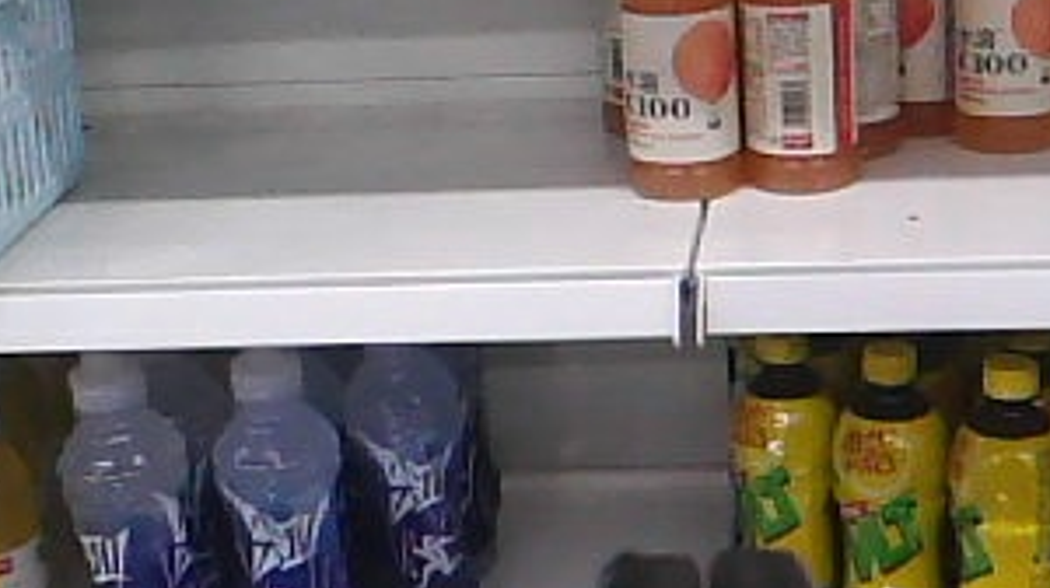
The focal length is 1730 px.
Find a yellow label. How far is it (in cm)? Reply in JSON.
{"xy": [782, 439], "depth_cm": 99.7}
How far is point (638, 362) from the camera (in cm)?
124.3
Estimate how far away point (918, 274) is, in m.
0.83
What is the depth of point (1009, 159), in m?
0.98
